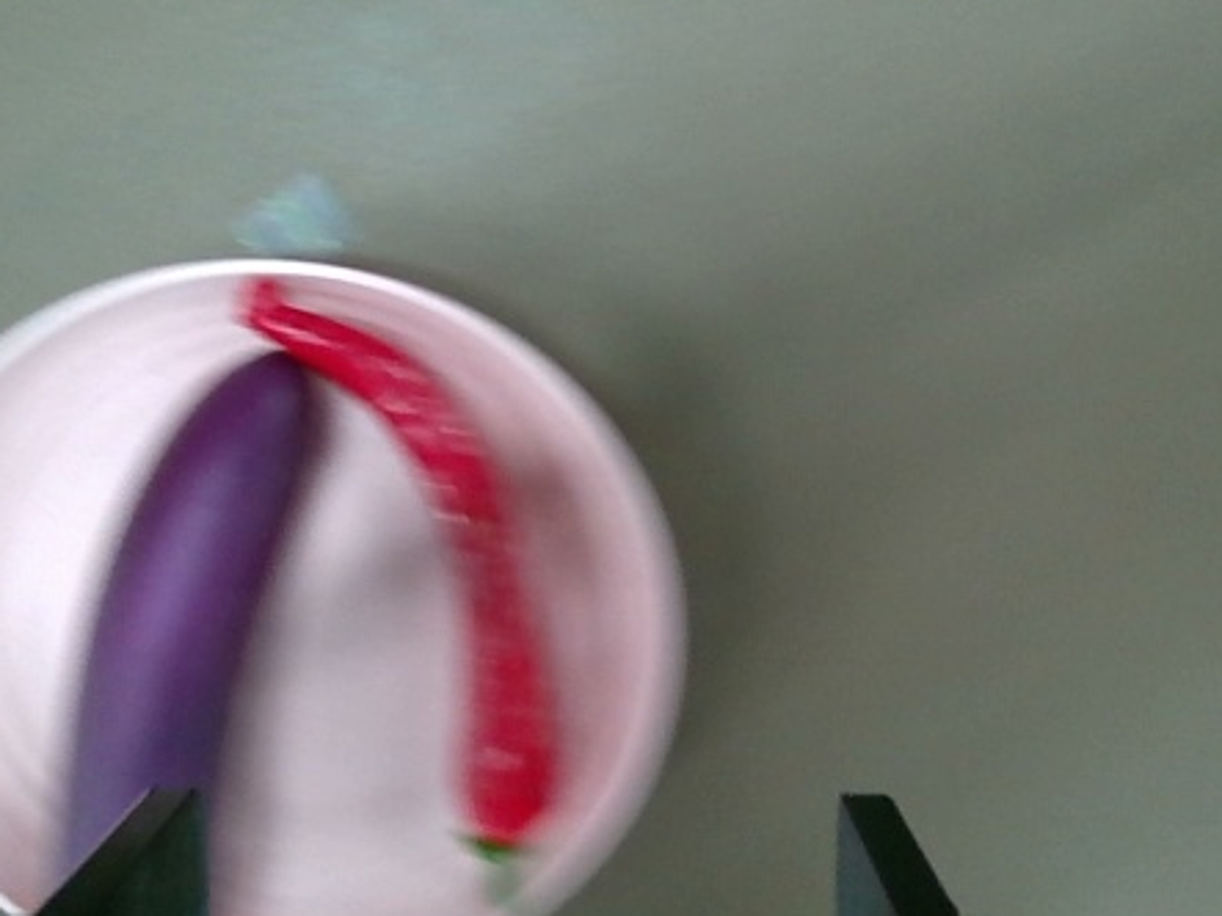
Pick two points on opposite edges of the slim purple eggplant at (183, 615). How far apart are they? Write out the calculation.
Physical size ≈ 3.6 cm
Edges: (102, 591), (250, 635)
Apparent size = sqrt((250 - 102)^2 + (635 - 591)^2) = 154 px
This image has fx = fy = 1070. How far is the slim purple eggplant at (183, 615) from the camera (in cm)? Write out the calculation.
Depth = focal length * physical size / apparent size = 1070 * 3.6 / 154 = 25.0 cm
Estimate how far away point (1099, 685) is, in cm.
31.7
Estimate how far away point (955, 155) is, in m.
0.281
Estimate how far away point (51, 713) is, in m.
0.278
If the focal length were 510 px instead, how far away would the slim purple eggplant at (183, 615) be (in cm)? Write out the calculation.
Depth = focal length * physical size / apparent size = 510 * 3.6 / 154 = 11.9 cm
